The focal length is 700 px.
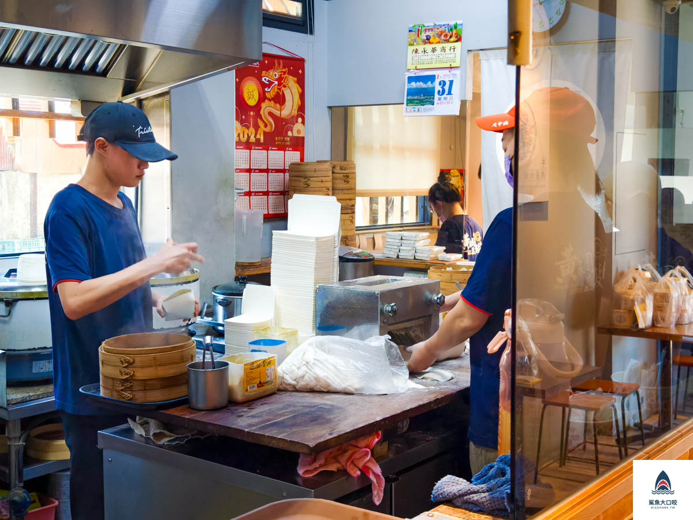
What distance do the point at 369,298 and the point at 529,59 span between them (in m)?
1.90

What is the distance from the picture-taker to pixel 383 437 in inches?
99.6

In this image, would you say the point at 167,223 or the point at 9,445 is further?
the point at 167,223

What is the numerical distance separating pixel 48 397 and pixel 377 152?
4.62m

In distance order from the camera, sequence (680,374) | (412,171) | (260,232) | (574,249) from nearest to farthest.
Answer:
1. (574,249)
2. (680,374)
3. (260,232)
4. (412,171)

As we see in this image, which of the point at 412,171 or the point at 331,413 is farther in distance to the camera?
the point at 412,171

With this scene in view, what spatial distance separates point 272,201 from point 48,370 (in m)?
2.90

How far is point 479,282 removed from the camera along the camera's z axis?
238cm

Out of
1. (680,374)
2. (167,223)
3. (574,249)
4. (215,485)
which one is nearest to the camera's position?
(574,249)

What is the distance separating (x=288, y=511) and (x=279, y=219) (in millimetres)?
4841

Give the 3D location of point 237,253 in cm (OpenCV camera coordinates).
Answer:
(-82, -5, 526)

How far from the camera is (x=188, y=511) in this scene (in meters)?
2.30

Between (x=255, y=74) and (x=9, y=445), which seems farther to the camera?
(x=255, y=74)

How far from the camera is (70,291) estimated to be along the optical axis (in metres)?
2.44

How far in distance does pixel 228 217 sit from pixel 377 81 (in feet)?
6.86

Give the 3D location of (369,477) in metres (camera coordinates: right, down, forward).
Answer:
(0.07, 0.70, 2.25)

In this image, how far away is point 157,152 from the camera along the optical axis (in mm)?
2693

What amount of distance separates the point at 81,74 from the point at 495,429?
2.65 meters

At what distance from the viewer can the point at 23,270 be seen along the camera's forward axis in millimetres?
3232

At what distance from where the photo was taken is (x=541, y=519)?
1120 mm

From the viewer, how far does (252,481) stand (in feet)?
6.98

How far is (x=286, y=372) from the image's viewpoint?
2.60 meters

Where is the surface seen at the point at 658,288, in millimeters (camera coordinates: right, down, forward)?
(658, 59, 1480)
